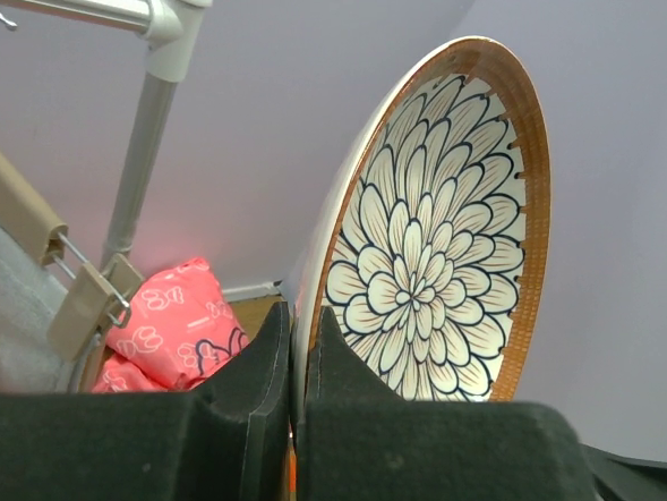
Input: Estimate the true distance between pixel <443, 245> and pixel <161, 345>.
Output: 546 mm
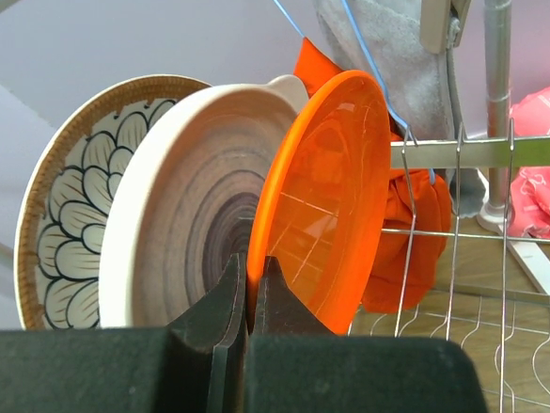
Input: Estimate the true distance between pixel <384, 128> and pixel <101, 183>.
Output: 157 mm
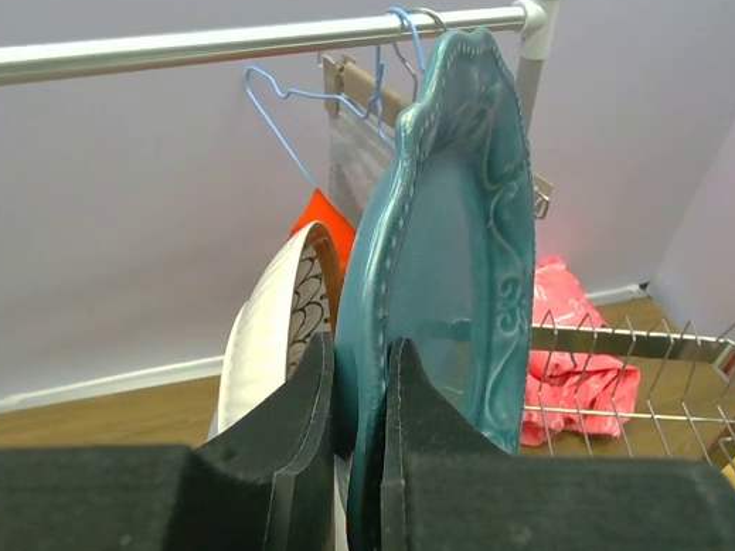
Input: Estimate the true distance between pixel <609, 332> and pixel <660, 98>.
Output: 535 mm
